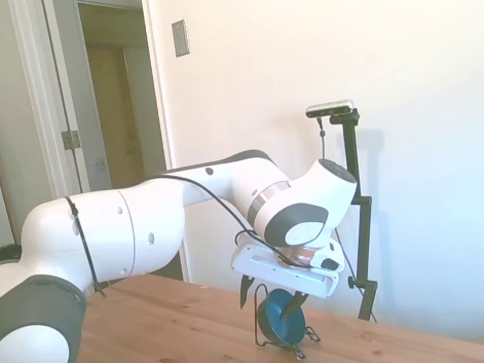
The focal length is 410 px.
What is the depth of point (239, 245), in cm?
73.7
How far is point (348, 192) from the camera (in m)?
0.615
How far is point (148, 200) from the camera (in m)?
0.473
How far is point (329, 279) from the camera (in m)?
0.733
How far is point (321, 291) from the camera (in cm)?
75.4
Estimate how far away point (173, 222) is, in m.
0.479
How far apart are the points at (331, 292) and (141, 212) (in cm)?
44.5
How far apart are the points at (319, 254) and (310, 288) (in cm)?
9.8
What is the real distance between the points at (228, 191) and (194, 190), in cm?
6.9
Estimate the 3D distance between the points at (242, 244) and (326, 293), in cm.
18.5
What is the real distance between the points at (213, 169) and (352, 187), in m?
0.215
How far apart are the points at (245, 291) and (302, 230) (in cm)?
24.3
